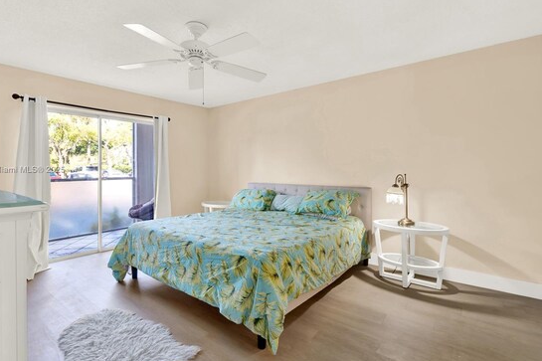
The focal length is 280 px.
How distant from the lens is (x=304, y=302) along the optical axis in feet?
8.66

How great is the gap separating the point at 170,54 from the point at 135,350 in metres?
2.62

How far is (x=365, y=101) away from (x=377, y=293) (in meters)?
2.26

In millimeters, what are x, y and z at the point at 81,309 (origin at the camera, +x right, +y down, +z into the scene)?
(-1620, 1097, 2375)

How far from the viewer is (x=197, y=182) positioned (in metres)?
5.37

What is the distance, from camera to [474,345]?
2060 mm

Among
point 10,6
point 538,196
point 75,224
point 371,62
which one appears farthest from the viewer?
point 75,224

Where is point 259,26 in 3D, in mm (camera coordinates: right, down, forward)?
(-105, -1299, 2345)

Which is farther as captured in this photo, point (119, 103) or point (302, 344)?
point (119, 103)

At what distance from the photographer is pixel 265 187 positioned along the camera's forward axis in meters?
4.66

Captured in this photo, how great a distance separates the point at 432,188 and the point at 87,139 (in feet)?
14.7

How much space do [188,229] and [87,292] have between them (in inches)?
45.4

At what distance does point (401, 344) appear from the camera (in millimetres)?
2047

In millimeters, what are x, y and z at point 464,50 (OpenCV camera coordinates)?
(1984, -1344, 2994)

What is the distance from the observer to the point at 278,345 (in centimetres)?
200

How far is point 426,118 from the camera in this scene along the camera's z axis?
328 centimetres

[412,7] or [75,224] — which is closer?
[412,7]

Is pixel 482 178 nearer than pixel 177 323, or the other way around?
pixel 177 323

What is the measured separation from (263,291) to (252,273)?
0.44 ft

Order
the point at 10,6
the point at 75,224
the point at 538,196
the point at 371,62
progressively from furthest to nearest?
the point at 75,224, the point at 371,62, the point at 538,196, the point at 10,6

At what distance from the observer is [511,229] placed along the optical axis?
2.87 metres

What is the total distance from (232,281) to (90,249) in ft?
10.1

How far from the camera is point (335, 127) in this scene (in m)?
3.95
